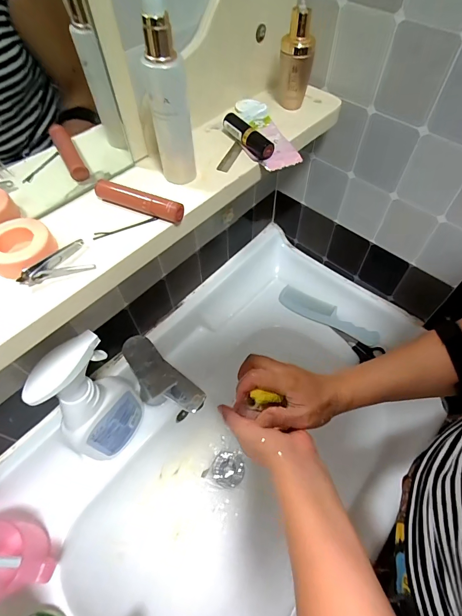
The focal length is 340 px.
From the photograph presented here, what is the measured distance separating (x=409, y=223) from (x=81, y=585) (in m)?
0.720

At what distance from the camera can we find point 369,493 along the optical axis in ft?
1.677

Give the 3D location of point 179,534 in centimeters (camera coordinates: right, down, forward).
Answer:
(-8.7, 39.6, 60.8)

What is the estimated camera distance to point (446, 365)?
1.215 ft

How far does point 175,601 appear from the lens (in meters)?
0.534

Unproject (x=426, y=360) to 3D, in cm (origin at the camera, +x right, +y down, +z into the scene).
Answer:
(22.7, 6.0, 38.1)

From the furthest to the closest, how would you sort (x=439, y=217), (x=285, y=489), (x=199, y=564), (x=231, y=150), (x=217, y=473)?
(x=217, y=473)
(x=199, y=564)
(x=439, y=217)
(x=231, y=150)
(x=285, y=489)

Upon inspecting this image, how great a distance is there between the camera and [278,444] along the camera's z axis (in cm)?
36.4

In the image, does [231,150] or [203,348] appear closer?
[231,150]

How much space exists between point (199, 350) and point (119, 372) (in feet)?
0.501

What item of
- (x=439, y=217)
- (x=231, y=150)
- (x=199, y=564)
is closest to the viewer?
(x=231, y=150)

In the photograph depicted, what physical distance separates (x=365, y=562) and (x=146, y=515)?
442 mm

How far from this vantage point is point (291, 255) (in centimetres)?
72.7

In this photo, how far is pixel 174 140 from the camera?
12.14 inches

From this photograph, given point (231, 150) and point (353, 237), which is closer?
point (231, 150)

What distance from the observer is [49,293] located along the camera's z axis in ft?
0.912

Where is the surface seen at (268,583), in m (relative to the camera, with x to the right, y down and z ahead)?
(0.062, 0.441, 0.552)

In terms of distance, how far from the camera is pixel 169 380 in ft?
1.501

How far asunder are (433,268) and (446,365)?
0.695ft

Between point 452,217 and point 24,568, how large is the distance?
715 mm

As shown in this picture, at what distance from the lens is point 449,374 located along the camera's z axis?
0.370 meters

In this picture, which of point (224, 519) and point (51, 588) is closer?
point (51, 588)

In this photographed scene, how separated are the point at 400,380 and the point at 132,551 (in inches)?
20.05
